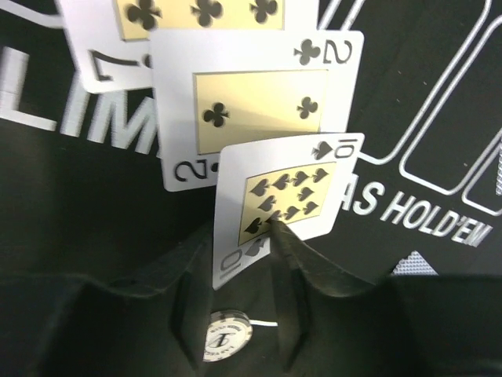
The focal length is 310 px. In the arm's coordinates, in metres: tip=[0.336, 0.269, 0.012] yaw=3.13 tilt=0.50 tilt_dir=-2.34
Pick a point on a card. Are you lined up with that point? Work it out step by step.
Card: at (288, 180)
Spot straight below the gripper: (243, 226)
Offset right in the picture ≈ 0.020 m
Offset up in the picture ≈ 0.024 m
Picture right, in the arm's axes = (cos(yaw), sin(yaw)) = (cos(3.13), sin(3.13)) = (-1.000, 0.012)
Picture up, in the arm's axes = (-sin(yaw), cos(yaw)) = (-0.012, -1.000)
Move = offset right × picture right + offset up × picture up = 0.020 × (-1.000, 0.012) + 0.024 × (-0.012, -1.000) = (-0.020, -0.024) m
New position = tip + move = (0.336, 0.269) + (-0.020, -0.024) = (0.316, 0.245) m
Distance to move = √((-0.020)² + (-0.024)²) = 0.031 m
Lined up (within 0.02 m)? 0.031 ≥ 0.02, so no
